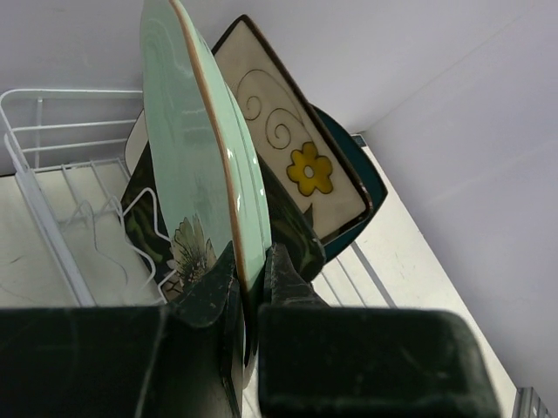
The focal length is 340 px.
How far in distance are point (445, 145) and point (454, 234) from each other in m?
0.217

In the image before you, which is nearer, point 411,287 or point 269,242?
point 269,242

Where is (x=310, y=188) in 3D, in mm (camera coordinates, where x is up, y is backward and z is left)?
(21, -304, -34)

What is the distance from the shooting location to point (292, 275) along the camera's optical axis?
0.339 ft

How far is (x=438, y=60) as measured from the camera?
69.0cm

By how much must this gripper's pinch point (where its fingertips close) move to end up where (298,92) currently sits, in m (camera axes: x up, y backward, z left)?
(0.115, -0.132, -0.027)

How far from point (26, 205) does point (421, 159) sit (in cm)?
80.6

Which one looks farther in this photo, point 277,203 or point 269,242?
point 277,203

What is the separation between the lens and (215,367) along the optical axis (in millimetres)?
58

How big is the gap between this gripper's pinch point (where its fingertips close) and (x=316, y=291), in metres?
0.387

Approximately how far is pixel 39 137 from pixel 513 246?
0.897 metres

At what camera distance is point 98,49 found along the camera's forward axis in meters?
0.271

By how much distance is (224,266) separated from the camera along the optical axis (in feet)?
0.365

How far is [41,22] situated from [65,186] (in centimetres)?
17.1

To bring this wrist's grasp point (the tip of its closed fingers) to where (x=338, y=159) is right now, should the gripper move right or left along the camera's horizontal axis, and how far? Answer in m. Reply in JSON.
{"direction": "right", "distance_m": 0.058}

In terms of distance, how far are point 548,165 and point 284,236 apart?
72.0cm

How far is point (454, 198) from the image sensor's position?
816 millimetres

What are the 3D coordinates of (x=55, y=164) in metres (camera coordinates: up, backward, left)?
(0.050, -0.353, 0.226)

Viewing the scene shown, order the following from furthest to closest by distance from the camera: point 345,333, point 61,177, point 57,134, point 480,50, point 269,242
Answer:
point 480,50 > point 61,177 > point 57,134 > point 269,242 > point 345,333

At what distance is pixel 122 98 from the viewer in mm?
338

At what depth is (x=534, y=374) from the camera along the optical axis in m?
0.803

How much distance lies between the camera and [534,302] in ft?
2.517

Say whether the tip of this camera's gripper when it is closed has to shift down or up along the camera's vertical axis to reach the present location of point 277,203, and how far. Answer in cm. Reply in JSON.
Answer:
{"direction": "up", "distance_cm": 2.3}

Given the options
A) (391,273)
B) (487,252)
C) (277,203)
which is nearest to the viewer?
(277,203)

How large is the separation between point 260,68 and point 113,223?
0.223m

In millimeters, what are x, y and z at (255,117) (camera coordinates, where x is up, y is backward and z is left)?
(90, -323, 16)

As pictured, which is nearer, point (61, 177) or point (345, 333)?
point (345, 333)
